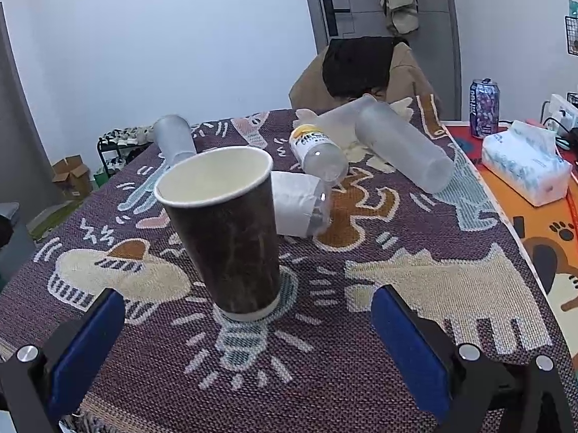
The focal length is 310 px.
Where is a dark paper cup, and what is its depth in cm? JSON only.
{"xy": [239, 253], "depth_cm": 21.6}
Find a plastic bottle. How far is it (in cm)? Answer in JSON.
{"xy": [321, 159], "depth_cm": 41.3}
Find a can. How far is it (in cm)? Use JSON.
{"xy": [485, 94], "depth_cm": 42.9}
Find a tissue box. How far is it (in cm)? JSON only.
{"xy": [505, 159], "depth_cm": 33.2}
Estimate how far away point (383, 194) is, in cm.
39.1
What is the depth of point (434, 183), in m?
0.356
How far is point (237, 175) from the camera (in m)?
0.251
